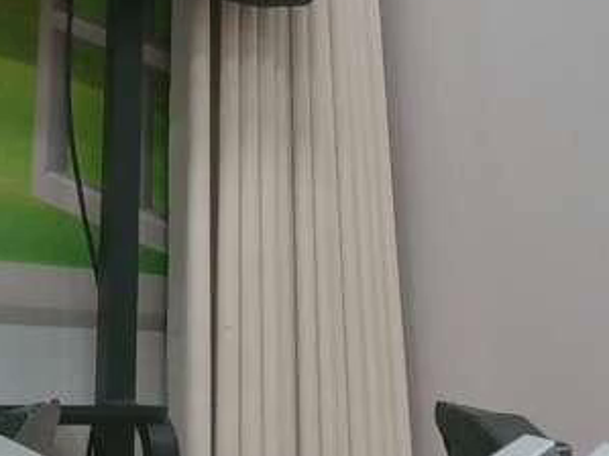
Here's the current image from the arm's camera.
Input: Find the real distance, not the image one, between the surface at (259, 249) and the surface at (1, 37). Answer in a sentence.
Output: A straight line from the surface at (259, 249) to the surface at (1, 37) would be 18.9 inches long.
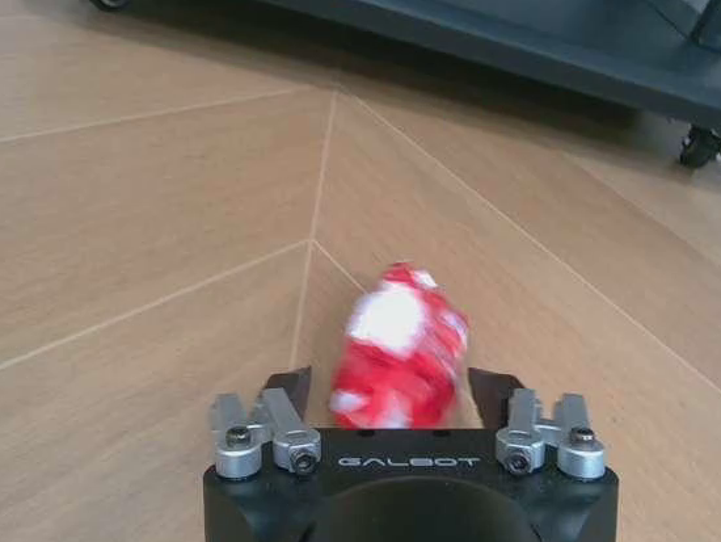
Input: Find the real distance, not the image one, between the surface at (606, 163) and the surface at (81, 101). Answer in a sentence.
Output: A straight line from the surface at (606, 163) to the surface at (81, 101) would be 16.4 inches long.
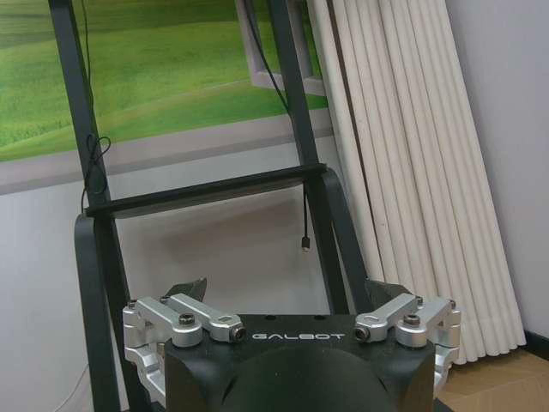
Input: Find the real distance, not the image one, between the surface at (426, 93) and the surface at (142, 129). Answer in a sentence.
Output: A straight line from the surface at (426, 93) to the surface at (142, 129) would be 30.4 inches long.
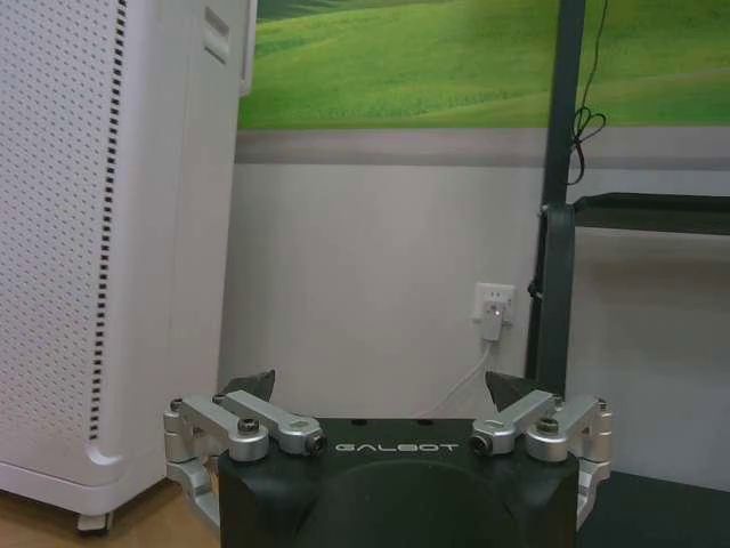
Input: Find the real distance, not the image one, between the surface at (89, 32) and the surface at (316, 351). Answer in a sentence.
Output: A straight line from the surface at (89, 32) to the surface at (316, 351) would be 30.5 inches long.
